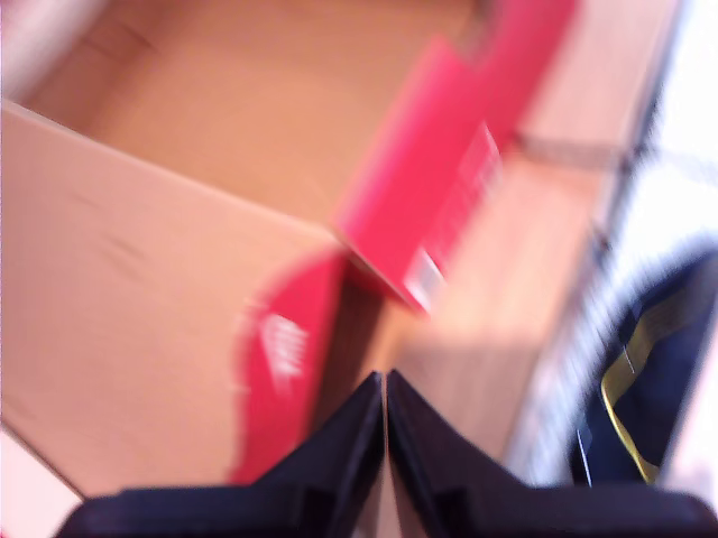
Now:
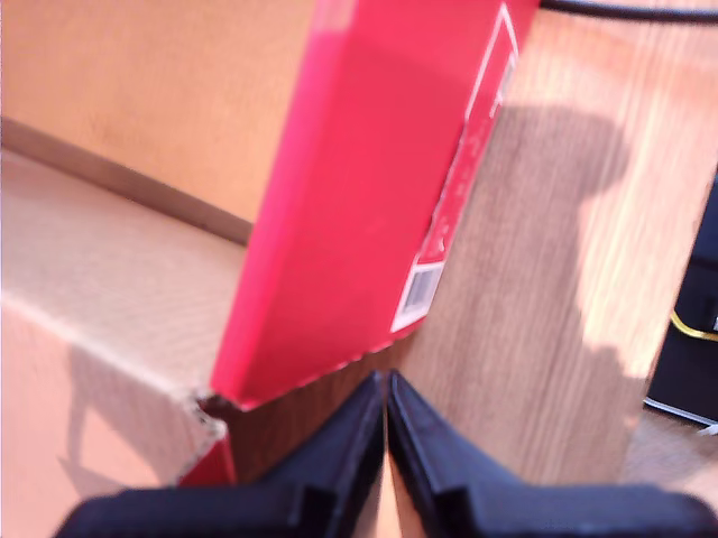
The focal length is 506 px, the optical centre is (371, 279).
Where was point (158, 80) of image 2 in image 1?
[256, 153]
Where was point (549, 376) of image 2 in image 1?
[480, 344]
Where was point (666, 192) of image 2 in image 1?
[557, 237]
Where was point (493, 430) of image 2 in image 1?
[440, 380]
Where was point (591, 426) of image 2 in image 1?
[505, 377]
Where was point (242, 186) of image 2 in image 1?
[298, 218]
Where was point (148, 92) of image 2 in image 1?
[248, 160]
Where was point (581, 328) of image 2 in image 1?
[503, 314]
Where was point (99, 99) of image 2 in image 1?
[212, 161]
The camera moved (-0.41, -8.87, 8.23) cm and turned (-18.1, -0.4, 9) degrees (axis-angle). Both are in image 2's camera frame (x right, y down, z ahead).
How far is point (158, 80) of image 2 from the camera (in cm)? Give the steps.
In image 1: (256, 153)
Lens distortion: small
Without the rotation = (256, 153) rotated by (18.1, 0.4, -9) degrees = (210, -13)
Disparity in y = -13 − 80 = -93 px
Pixels from centre = -13 − 279 = -292 px
Depth = (focal length × move down − pixels from centre × move ahead) / disparity = (506 × (-8.87) − (-292) × 8.23) / (-93) = (-4488.22 − (-2403.16)) / (-93) = -2085.06 / (-93) = 22.4 cm
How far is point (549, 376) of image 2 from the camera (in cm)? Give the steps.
In image 1: (480, 344)
Lens distortion: small
Without the rotation = (480, 344) rotated by (18.1, 0.4, -9) degrees = (482, 165)
Disparity in y = 165 − 376 = -211 px
Pixels from centre = 165 − 279 = -114 px
Depth = (focal length × move down − pixels from centre × move ahead) / disparity = (506 × (-8.87) − (-114) × 8.23) / (-211) = (-4488.22 − (-938.22)) / (-211) = -3550 / (-211) = 16.8 cm
